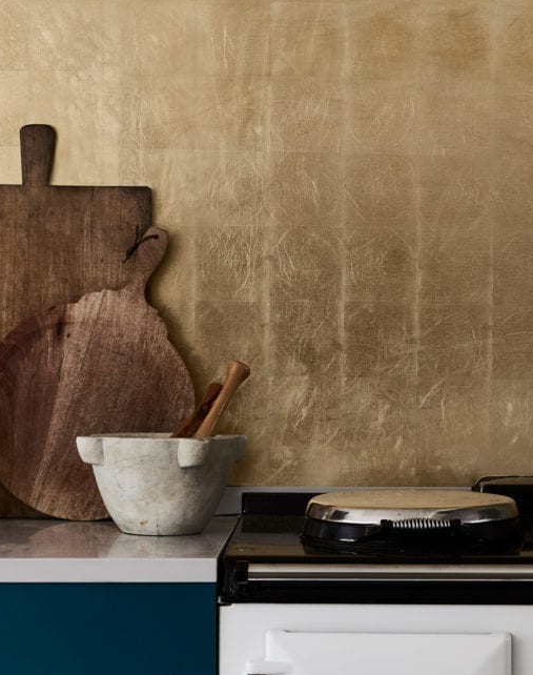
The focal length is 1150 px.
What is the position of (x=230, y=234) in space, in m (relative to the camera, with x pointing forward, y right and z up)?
(2.08, -0.06, 0.19)

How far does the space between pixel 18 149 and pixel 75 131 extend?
11cm

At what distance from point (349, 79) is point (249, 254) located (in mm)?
367

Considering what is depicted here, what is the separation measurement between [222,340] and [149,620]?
628 millimetres

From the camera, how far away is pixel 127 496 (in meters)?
1.79

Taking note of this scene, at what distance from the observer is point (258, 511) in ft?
6.75

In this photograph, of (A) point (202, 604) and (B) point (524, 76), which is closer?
(A) point (202, 604)

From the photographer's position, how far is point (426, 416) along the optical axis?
208cm

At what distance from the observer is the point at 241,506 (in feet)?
6.77

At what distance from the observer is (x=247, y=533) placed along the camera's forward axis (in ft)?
6.02

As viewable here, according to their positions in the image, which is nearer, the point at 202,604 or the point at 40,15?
the point at 202,604

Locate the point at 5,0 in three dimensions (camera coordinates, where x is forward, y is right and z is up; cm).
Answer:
(207, -48, 61)

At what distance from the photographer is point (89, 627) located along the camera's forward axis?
1.59 metres

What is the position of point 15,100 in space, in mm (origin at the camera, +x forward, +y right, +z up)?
(2074, -457, 431)

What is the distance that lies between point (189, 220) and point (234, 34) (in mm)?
349

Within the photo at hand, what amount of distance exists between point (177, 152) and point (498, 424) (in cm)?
76

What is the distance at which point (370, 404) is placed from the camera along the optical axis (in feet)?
6.83

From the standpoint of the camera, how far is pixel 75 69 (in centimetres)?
207

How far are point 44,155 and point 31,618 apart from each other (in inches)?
33.6

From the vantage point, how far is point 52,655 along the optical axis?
1593 mm
